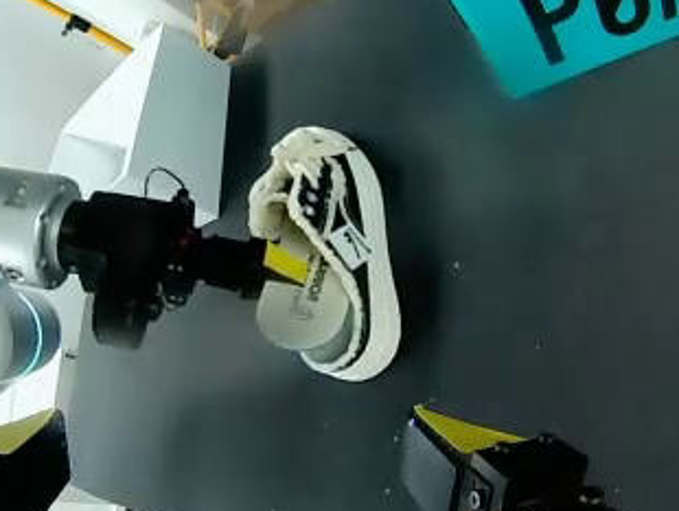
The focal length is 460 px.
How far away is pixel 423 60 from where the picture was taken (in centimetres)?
45.3

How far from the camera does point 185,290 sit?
36.5 centimetres

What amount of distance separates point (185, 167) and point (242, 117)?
12.7cm

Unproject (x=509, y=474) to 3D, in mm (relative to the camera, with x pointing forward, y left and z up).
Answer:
(69, -31, -37)

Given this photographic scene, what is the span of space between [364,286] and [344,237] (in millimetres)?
42

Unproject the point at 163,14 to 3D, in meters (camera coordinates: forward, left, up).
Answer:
(2.052, 0.863, 1.277)

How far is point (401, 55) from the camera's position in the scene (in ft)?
1.551

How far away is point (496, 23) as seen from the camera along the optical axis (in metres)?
0.296

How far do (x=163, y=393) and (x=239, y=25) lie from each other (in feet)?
6.998

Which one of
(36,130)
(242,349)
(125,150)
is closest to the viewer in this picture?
(242,349)

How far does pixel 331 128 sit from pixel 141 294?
0.298 metres

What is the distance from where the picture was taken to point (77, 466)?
0.614 meters

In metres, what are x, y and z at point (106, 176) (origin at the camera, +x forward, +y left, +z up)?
(0.822, 0.457, 0.160)

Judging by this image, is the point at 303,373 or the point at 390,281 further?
the point at 303,373

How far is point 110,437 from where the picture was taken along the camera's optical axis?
1.899 feet

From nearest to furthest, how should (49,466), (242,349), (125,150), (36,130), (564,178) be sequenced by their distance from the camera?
(49,466), (564,178), (242,349), (125,150), (36,130)

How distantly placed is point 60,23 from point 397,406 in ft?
7.314

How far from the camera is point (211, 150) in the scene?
1.987 feet

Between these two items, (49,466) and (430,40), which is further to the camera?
(430,40)

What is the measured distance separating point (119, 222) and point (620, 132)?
0.390 meters

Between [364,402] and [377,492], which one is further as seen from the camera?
[364,402]

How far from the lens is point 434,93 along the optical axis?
431mm

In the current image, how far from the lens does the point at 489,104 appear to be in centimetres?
38.9
